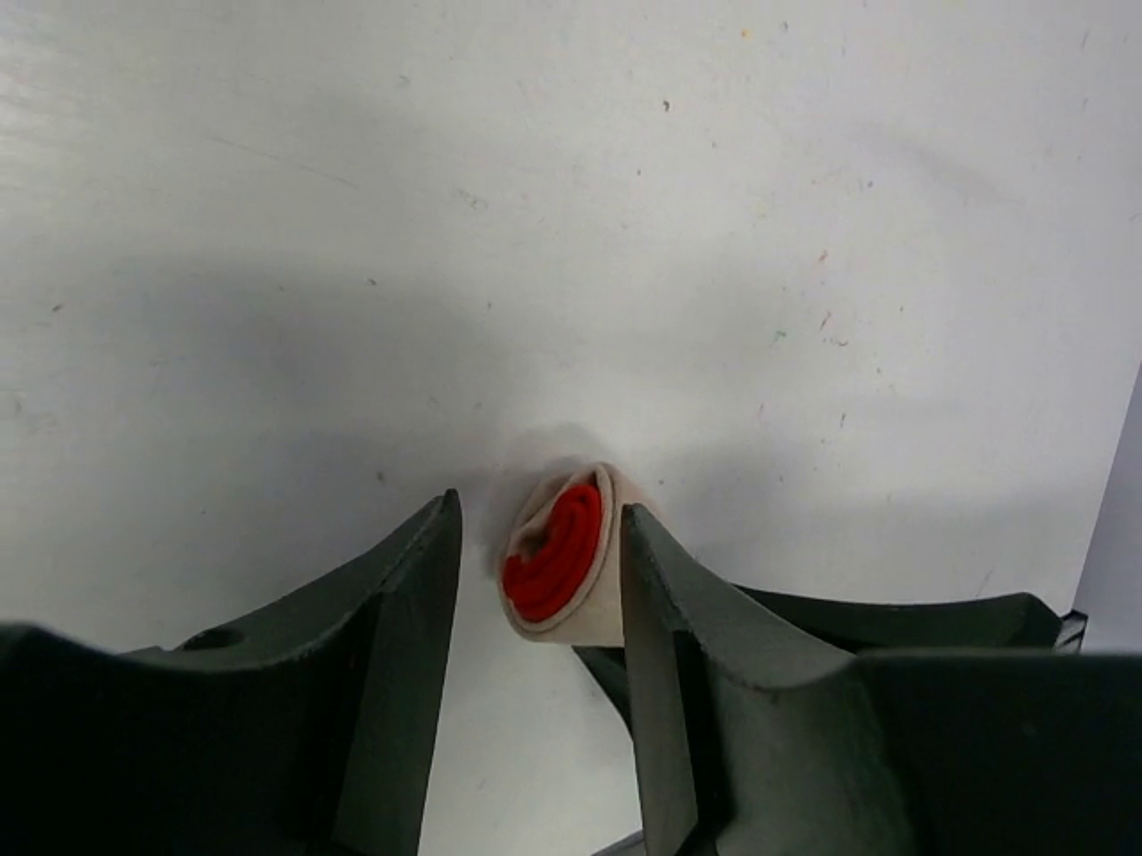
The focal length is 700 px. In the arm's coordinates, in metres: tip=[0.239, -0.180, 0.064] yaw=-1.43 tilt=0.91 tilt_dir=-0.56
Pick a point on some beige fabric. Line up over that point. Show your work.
Beige fabric: at (589, 619)
Going straight down, the gripper lands at: (418, 458)
Offset right in the picture ≈ 0.026 m
Offset up in the picture ≈ -0.040 m
Picture right, in the arm's axes = (cos(yaw), sin(yaw)) = (cos(-1.43), sin(-1.43)) = (0.140, -0.990)
Picture up, in the arm's axes = (-sin(yaw), cos(yaw)) = (0.990, 0.140)
Move = offset right × picture right + offset up × picture up = 0.026 × (0.140, -0.990) + (-0.040) × (0.990, 0.140) = (-0.036, -0.031) m
Goal = tip + move = (0.239, -0.180) + (-0.036, -0.031) = (0.203, -0.211) m
Length of the move = √((-0.036)² + (-0.031)²) = 0.048 m
Lined up before the move (within 0.02 m)? 0.048 ≥ 0.02, so no
